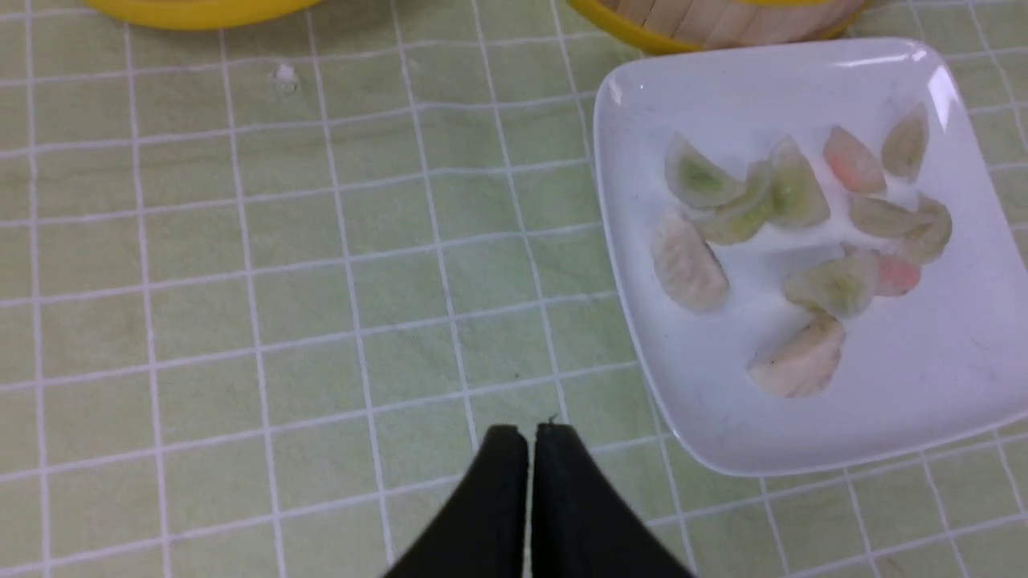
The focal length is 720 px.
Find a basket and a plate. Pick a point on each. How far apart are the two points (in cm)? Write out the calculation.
Basket: pixel (665, 26), depth ~ 43.0 cm
Plate: pixel (929, 382), depth ~ 41.1 cm
Gap in the image plane ~ 25.4 cm
Depth gap = 43.0 - 41.1 = 1.9 cm
Total distance = sqrt(gap in the image plane**2 + depth gap**2) = sqrt(25.4**2 + 1.9**2) = 25.5 cm
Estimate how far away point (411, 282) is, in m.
0.38
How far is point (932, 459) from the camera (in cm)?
40.2
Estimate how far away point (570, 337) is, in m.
0.39
